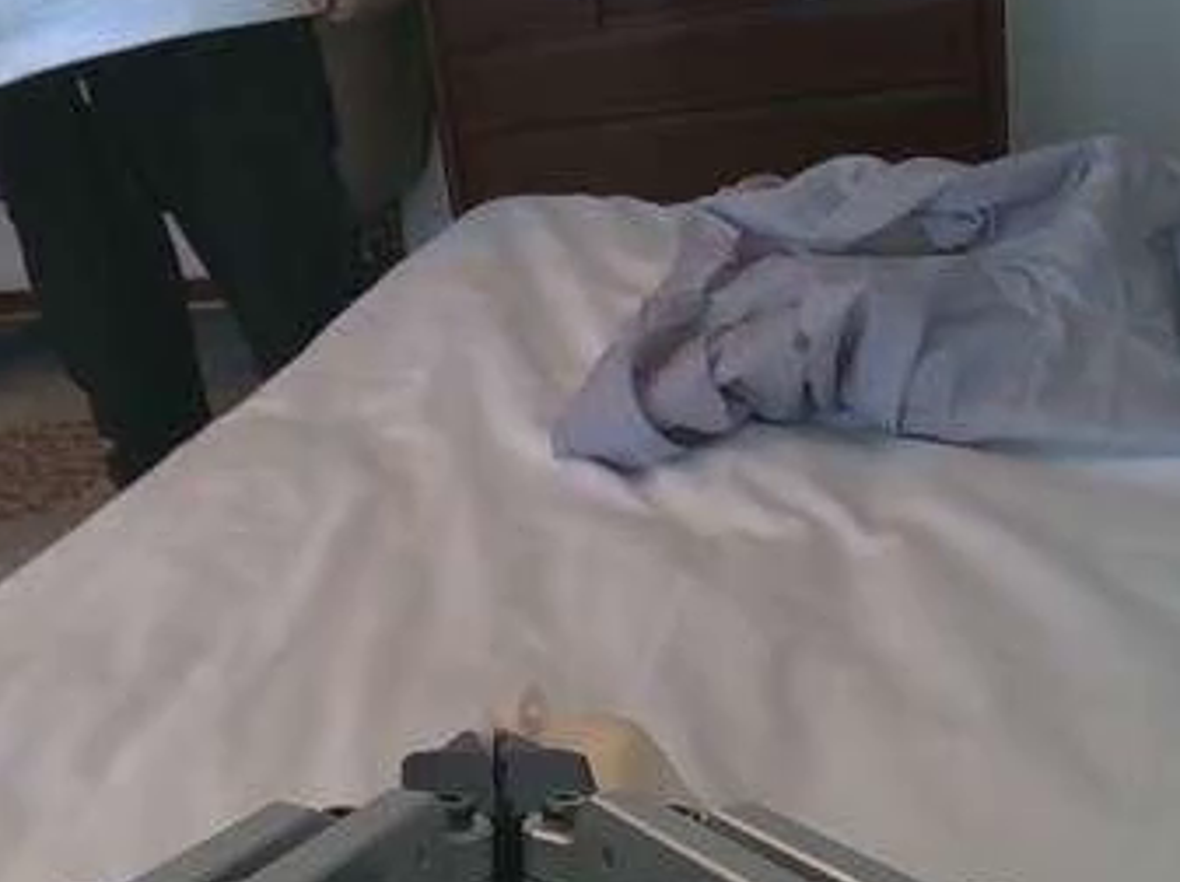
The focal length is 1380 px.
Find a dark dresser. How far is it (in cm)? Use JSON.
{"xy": [656, 61], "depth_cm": 275.6}
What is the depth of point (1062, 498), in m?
0.698
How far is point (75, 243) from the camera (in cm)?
139.2
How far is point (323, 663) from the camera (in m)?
0.656
